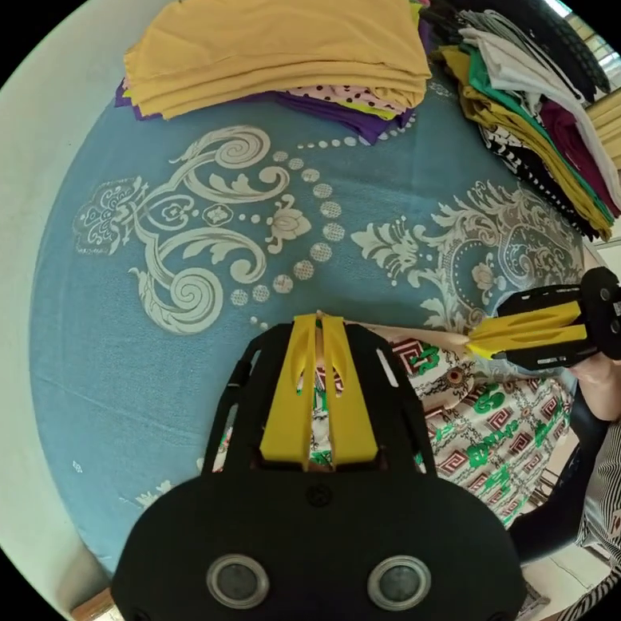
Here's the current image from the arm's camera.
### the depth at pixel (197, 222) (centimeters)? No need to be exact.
27 centimeters

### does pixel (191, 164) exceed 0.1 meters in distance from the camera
Yes

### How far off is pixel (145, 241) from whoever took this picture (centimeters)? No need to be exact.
26 centimeters

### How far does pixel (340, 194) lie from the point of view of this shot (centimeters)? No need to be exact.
28 centimeters

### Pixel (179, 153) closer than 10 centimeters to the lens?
No

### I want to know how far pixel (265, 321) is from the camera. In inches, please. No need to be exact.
11 inches

